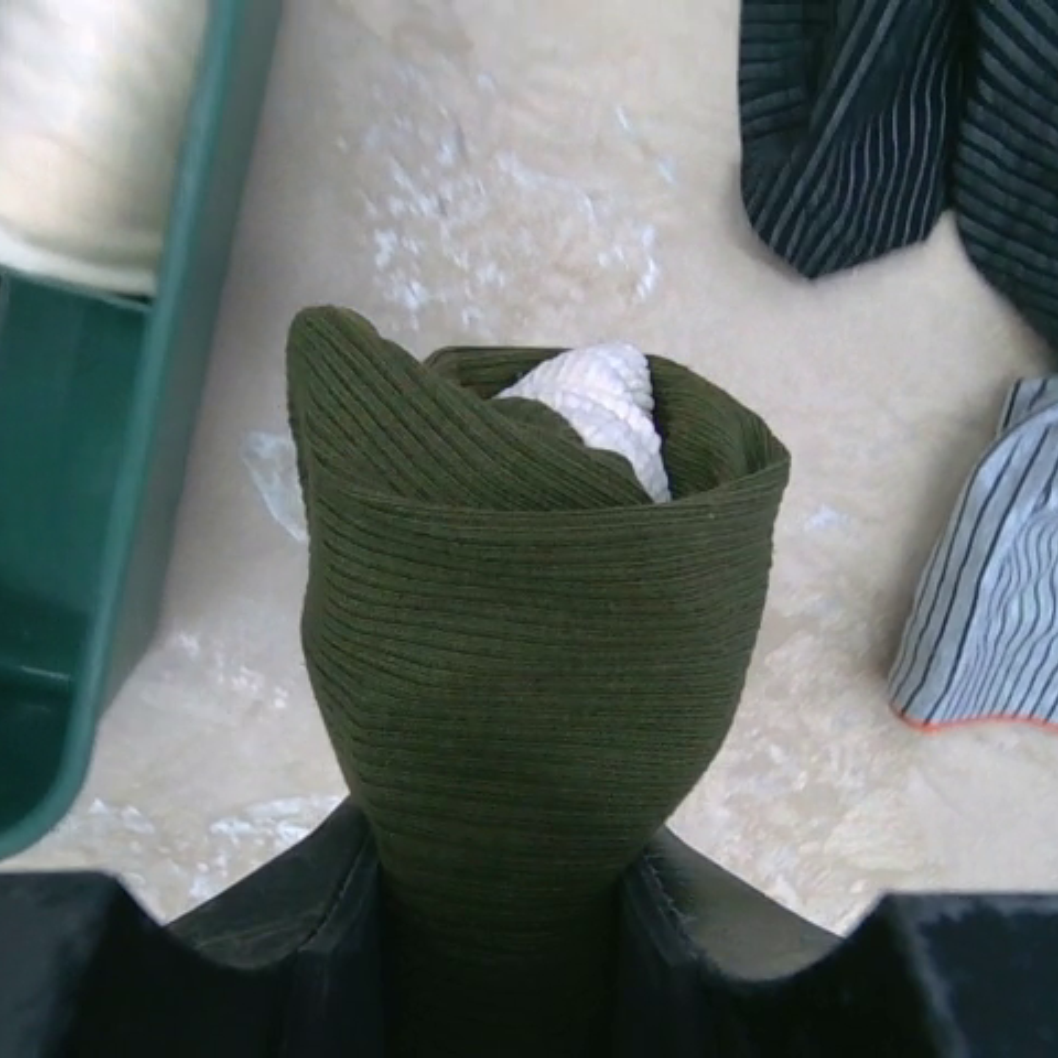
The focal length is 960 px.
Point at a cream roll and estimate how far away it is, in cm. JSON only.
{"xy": [62, 133], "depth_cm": 19.1}
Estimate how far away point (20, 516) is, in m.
0.261
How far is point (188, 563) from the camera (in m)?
0.268
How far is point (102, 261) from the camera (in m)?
0.201
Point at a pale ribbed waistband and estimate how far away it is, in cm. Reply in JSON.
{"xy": [591, 402], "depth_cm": 10.5}
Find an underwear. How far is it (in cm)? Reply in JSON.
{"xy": [538, 598], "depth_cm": 9.0}
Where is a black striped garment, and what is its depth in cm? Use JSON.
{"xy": [1001, 133], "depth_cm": 25.1}
